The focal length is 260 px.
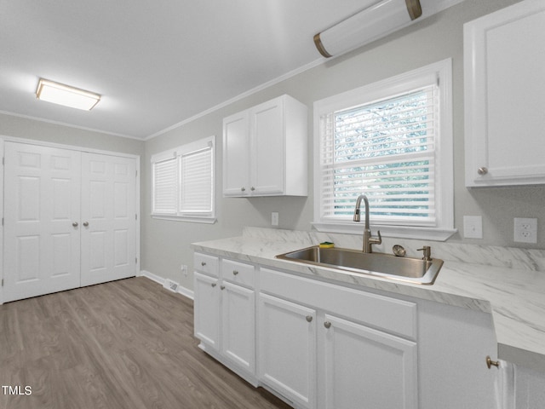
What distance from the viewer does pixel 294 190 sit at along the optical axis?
2133 millimetres

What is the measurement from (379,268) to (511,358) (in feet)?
3.81

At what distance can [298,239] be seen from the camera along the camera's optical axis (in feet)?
7.51

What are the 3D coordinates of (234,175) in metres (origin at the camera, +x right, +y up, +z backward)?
(-0.36, 0.28, -2.46)

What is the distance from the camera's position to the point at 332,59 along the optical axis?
2.12 metres

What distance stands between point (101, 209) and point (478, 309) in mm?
4807

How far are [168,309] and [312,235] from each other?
2.11 m

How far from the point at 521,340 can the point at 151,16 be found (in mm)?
2396

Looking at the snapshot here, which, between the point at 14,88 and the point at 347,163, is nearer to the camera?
the point at 347,163

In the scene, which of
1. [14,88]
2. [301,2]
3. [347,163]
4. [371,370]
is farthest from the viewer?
[14,88]

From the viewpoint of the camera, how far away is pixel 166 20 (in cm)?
176

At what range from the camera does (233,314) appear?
1.91 meters

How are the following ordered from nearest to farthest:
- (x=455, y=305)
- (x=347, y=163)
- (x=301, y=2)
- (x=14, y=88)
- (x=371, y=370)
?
(x=455, y=305) < (x=371, y=370) < (x=301, y=2) < (x=347, y=163) < (x=14, y=88)

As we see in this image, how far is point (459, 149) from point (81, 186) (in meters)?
4.75

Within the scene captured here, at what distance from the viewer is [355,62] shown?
78.0 inches

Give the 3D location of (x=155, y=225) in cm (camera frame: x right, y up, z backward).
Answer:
(-198, -35, -438)

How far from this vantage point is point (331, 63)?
2.12 meters

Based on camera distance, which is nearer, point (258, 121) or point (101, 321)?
point (258, 121)

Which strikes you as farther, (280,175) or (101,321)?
(101,321)

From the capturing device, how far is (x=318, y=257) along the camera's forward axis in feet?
6.55

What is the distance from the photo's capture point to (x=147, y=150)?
463cm

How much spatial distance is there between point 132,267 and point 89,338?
219 cm

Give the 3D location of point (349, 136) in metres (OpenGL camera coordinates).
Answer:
(0.60, 0.53, -2.01)
